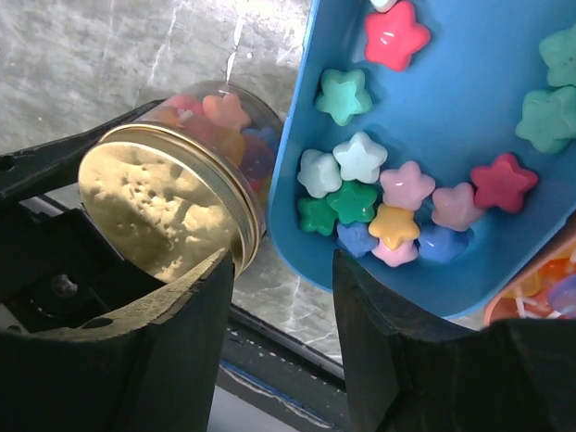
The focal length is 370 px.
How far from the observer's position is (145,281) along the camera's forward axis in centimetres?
22.5

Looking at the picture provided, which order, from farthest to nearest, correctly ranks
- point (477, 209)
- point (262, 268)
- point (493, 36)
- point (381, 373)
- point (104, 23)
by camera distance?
point (262, 268), point (104, 23), point (477, 209), point (493, 36), point (381, 373)

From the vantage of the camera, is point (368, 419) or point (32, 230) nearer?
point (368, 419)

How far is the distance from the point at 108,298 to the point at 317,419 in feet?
0.835

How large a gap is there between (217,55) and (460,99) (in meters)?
0.112

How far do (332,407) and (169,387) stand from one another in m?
0.308

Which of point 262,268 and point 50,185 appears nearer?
point 50,185

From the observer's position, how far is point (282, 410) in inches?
14.70

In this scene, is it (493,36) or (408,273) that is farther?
(408,273)

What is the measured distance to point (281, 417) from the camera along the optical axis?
0.387 meters

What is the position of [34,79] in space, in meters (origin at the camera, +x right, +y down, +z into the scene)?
(-0.160, -0.086, 0.229)

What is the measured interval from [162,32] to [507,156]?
16.7 cm

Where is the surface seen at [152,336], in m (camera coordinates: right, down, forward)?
(-0.025, 0.022, 0.067)

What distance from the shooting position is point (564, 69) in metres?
0.114

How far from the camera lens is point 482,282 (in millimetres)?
154

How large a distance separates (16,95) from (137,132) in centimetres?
17.3

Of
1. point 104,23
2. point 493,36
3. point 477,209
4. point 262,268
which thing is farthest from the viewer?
point 262,268

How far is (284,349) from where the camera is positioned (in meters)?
0.322

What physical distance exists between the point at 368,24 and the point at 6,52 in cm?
22.4

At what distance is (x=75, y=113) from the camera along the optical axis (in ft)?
0.768

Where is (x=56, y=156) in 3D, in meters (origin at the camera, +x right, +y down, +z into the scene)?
(-0.113, -0.029, 0.177)

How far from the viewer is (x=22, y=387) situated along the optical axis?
0.132 feet

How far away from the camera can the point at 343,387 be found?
31.9 centimetres
